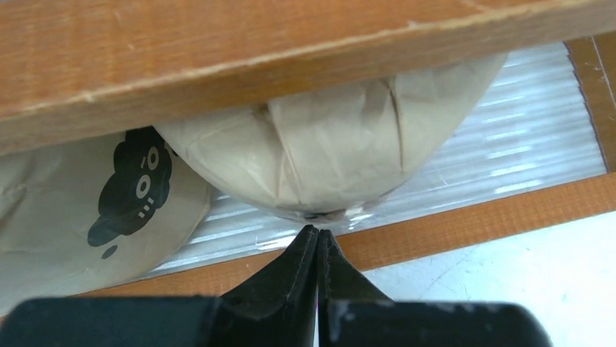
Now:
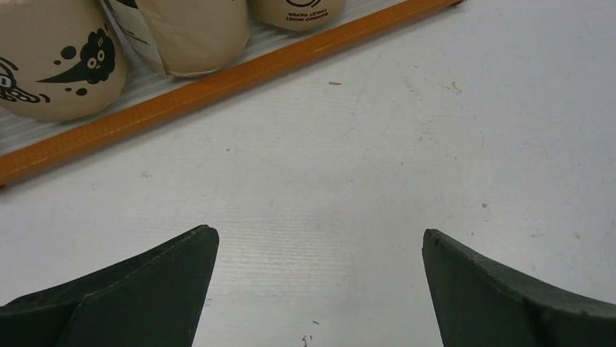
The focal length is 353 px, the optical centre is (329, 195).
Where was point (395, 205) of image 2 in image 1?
out of view
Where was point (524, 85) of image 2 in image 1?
out of view
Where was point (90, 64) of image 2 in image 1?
out of view
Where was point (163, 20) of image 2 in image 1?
out of view
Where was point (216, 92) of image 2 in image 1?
hidden
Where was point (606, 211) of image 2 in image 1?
out of view
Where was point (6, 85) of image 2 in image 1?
out of view
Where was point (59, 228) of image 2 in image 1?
out of view
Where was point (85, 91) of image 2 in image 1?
out of view
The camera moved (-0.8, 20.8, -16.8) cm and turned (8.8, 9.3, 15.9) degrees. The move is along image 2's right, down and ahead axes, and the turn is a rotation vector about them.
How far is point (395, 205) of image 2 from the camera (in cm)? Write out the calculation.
Match in image 1: out of view, so can't triangulate
Estimated depth ≈ 31.8 cm
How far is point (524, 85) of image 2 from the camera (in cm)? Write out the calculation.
Match in image 1: out of view, so can't triangulate
Estimated depth ≈ 37.9 cm
